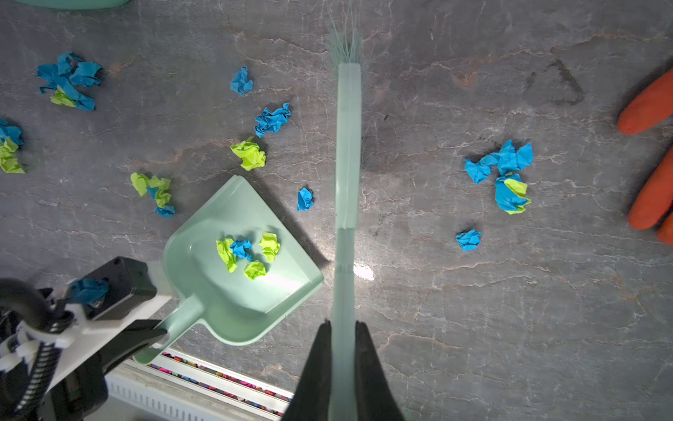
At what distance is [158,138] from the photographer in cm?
28.2

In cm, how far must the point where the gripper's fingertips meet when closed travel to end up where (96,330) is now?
17.7

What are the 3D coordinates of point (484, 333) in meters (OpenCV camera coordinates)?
(0.161, 0.136, 0.264)

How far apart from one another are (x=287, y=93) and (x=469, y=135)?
186mm

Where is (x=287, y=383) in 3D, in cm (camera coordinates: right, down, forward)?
(-7.4, 23.4, 32.7)

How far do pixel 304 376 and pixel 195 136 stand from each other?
0.936 ft

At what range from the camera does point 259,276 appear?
0.280 m

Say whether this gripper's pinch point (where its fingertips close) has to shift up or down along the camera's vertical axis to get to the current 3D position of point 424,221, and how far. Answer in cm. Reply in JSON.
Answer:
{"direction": "up", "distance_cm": 3.2}

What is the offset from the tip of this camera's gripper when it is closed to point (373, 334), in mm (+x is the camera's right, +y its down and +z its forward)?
(41, 99, 194)

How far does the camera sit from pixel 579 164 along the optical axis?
216 mm

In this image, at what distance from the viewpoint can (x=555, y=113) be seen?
0.211 meters

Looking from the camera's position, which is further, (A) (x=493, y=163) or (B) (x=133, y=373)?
(B) (x=133, y=373)

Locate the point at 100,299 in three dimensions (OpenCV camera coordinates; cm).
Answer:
(-16.1, 6.1, 15.8)

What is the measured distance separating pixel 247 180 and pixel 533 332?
35.3 cm

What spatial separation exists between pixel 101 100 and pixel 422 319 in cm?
45.3

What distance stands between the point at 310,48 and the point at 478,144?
0.186m

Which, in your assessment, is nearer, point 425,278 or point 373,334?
point 425,278

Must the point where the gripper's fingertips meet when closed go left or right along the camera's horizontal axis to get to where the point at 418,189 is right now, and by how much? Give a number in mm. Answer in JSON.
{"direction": "right", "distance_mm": 82}

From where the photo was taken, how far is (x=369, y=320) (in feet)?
0.935

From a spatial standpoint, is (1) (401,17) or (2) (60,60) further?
(2) (60,60)

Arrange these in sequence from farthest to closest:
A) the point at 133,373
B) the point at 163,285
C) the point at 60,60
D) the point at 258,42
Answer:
the point at 133,373
the point at 60,60
the point at 258,42
the point at 163,285

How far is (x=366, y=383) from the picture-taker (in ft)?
0.212

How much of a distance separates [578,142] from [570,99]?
3.7 centimetres

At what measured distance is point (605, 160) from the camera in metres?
0.212

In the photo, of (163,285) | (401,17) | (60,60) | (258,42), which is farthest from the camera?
(60,60)

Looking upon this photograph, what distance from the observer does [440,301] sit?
26.5 centimetres

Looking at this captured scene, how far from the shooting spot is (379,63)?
0.226 m
